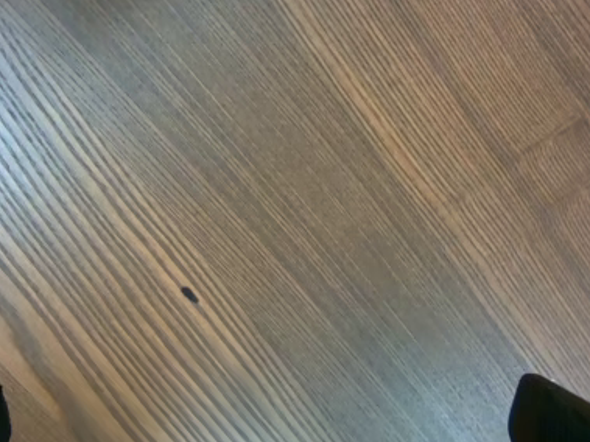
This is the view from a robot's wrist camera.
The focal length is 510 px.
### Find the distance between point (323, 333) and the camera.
313 millimetres

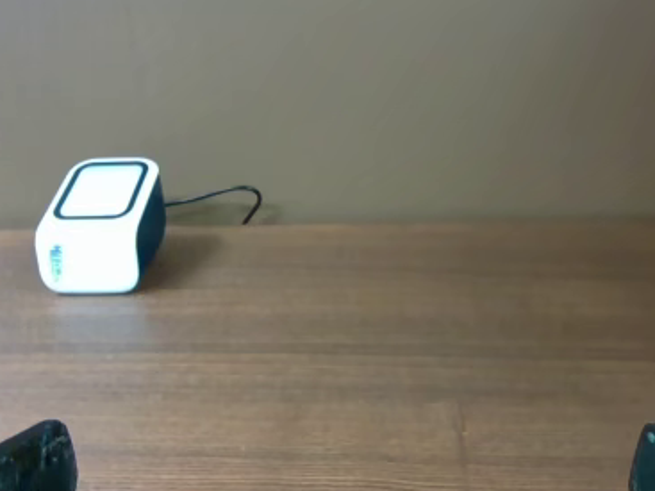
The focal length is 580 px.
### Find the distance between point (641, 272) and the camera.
508 millimetres

